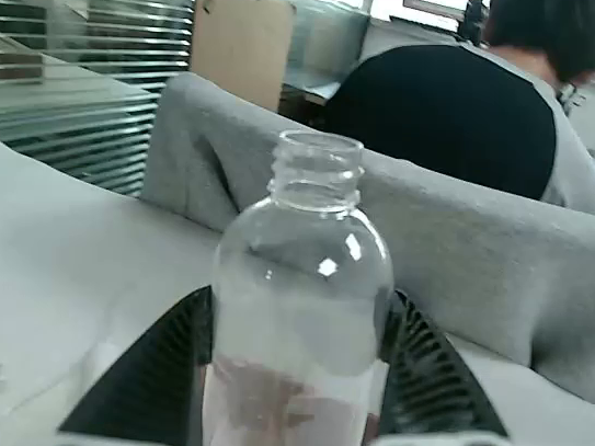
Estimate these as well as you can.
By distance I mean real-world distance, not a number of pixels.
Can you measure pixel (409,410) to pixel (90,362)? 13.4 inches
From this vantage point, how far off is pixel (409,410)? 3.5 inches or so.
Measure pixel (176,283) to pixel (375,39), straight line. Roughly 81.0 inches.
Checking: how far is pixel (145,304) from pixel (582,115)? Just about 84.7 inches.
which one closer to camera, pixel (176,283) or pixel (90,362)? It looks like pixel (90,362) is nearer.
Please report the distance between the lens and pixel (410,387). The camera is 3.7 inches from pixel (410,387).
Okay, how far behind pixel (145,304) does pixel (582,115) sit? 63.2 inches behind.
